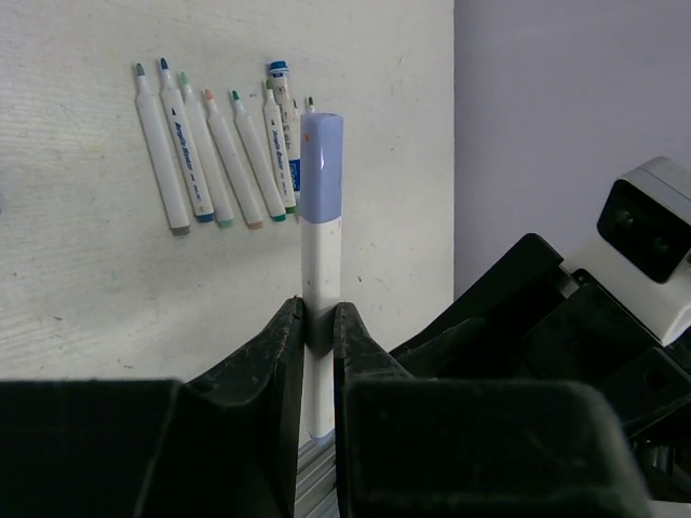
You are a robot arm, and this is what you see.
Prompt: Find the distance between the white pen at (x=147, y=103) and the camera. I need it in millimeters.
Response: 268 mm.

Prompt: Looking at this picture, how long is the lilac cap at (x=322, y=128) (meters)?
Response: 0.030 m.

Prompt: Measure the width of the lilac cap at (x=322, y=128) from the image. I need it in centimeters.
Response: 1.2 cm.

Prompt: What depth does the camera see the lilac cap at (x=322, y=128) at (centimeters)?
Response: 11.3 cm.

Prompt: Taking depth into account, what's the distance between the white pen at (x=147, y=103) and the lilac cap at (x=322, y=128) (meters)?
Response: 0.205 m.

